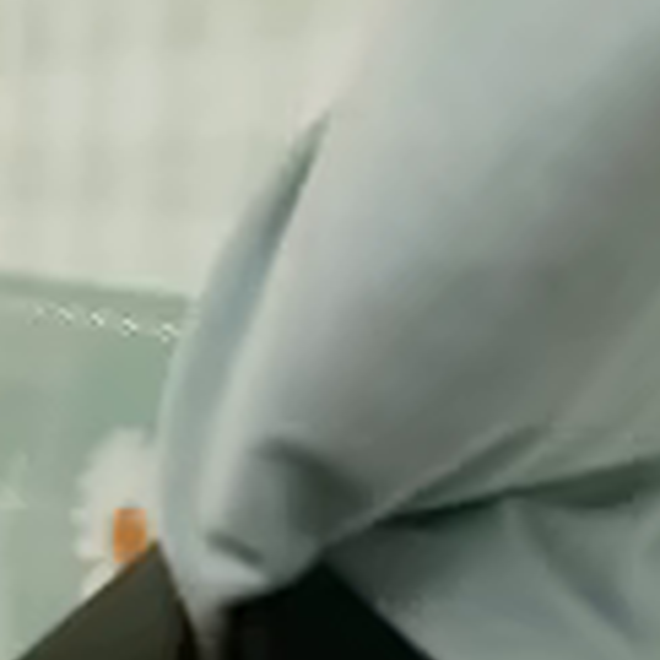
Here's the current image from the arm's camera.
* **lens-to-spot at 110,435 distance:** 67.4 centimetres
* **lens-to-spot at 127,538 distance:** 66.9 centimetres
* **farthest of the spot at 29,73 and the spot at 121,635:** the spot at 29,73
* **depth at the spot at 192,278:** 61.4 centimetres
